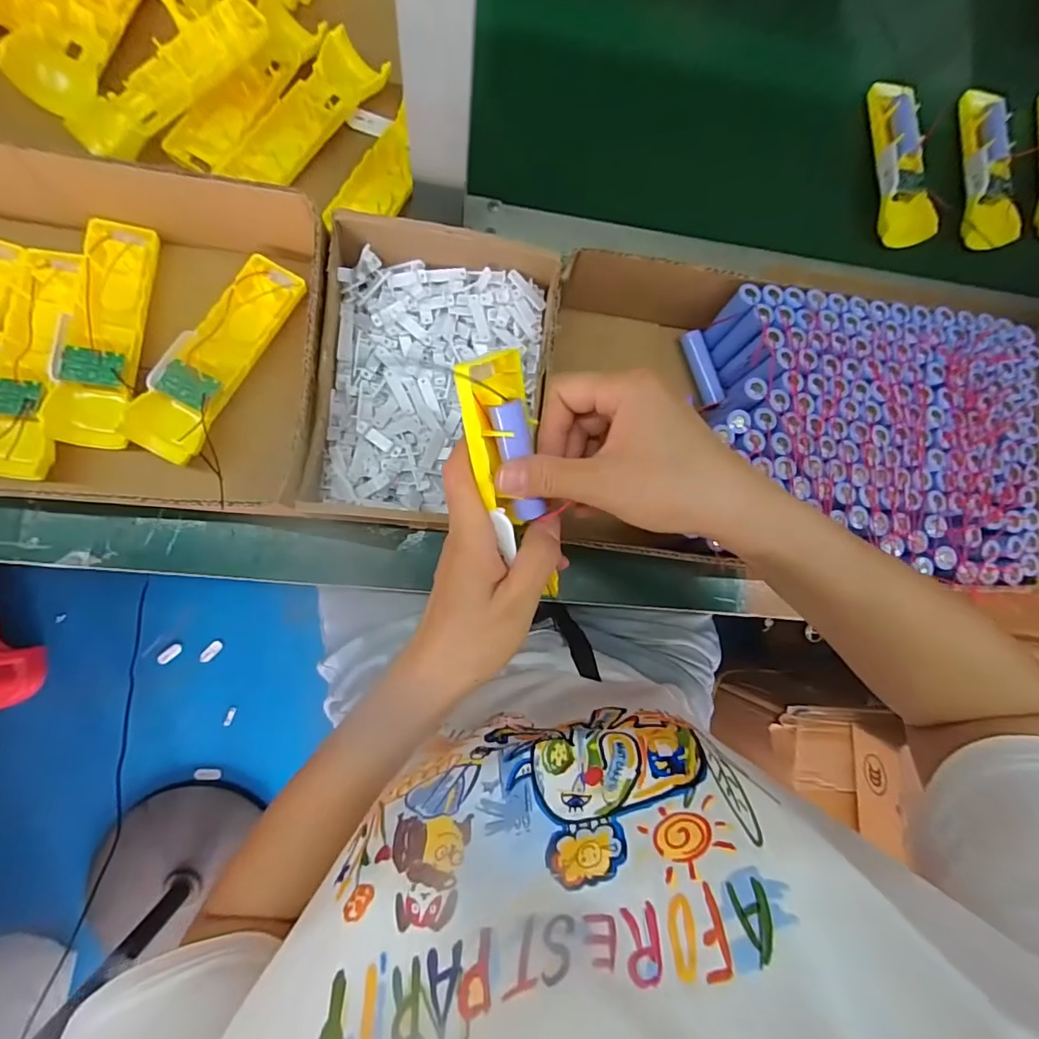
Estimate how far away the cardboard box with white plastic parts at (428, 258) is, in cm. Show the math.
Edge pixels: (440, 225), (404, 522)
Actual span ≈ 22.5 cm
Apparent span = √((440 - 404)² + (522 - 225)²) = 299 px
Focal length ≈ 500 px
Depth = focal length · actual span / apparent span = 500 · 22.5 / 299 = 37.6 cm
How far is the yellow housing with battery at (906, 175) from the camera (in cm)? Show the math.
Edge pixels: (893, 83), (907, 248)
Actual span ≈ 15.6 cm
Apparent span = √((907 - 893)² + (248 - 83)²) = 166 px
Depth = focal length · actual span / apparent span = 500 · 15.6 / 166 = 47.0 cm
